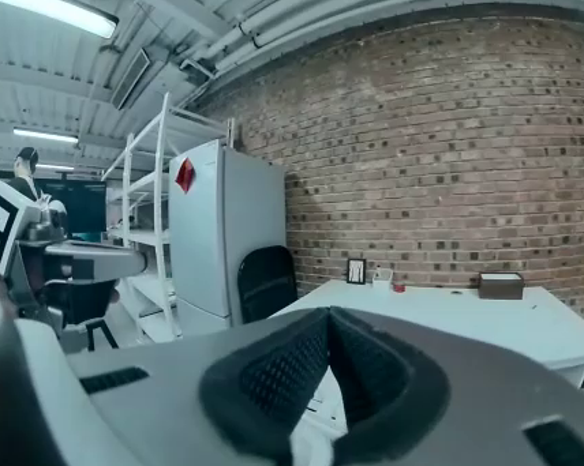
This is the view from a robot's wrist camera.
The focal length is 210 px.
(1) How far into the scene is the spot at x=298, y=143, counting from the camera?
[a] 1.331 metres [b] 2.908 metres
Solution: [a]
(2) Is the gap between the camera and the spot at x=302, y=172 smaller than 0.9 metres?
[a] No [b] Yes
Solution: [a]
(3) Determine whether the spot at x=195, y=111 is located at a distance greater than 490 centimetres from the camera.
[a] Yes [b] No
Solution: [b]
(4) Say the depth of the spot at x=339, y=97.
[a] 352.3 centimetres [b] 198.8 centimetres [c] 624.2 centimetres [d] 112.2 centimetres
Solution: [d]
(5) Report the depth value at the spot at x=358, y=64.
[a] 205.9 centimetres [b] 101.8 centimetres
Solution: [b]
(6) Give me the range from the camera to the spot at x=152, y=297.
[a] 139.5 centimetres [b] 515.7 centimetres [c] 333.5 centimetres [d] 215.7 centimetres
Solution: [a]
